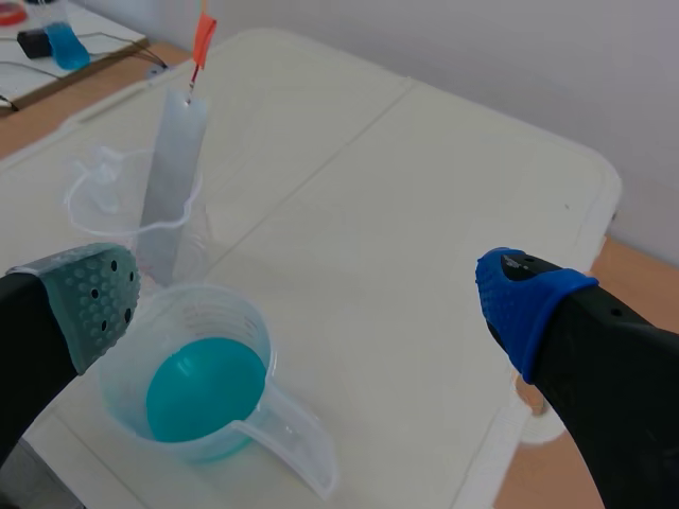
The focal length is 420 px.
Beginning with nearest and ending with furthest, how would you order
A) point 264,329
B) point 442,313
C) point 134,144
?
point 264,329, point 442,313, point 134,144

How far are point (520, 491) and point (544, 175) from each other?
35.0cm

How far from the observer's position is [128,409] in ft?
0.797

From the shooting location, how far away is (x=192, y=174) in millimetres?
304

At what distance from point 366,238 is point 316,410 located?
0.165 m

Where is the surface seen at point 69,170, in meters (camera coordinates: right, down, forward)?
(-0.288, -0.086, 0.428)

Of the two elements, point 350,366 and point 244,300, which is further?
point 350,366

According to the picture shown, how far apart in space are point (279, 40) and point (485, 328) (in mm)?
501

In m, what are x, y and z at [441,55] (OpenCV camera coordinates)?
(0.151, -0.307, 0.644)

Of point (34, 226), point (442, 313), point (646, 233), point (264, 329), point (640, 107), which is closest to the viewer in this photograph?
point (264, 329)

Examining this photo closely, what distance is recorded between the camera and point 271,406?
0.227m

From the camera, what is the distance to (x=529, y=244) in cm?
39.7

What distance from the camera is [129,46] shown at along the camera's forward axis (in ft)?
3.189

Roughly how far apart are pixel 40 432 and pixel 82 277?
0.271 meters

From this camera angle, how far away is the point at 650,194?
0.619 m

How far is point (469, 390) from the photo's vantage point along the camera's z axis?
1.020ft

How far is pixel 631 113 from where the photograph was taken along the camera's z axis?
554mm

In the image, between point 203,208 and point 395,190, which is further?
point 395,190

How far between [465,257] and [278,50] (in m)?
0.410

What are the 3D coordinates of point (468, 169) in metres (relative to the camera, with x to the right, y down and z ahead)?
(0.135, -0.091, 0.455)

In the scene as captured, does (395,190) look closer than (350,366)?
No

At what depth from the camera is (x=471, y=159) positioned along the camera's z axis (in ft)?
1.524

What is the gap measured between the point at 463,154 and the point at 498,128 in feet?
0.232
